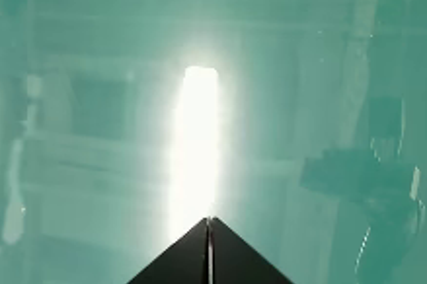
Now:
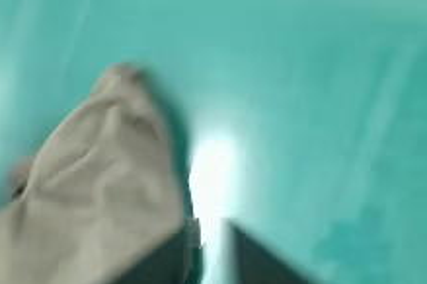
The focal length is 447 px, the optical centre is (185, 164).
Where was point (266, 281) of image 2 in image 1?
on the gripper
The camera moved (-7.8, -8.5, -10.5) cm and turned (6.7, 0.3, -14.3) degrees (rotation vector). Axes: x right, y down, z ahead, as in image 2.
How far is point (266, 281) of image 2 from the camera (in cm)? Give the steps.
In image 1: it moves with the camera, so can't triangulate
Depth ~ 11.5 cm
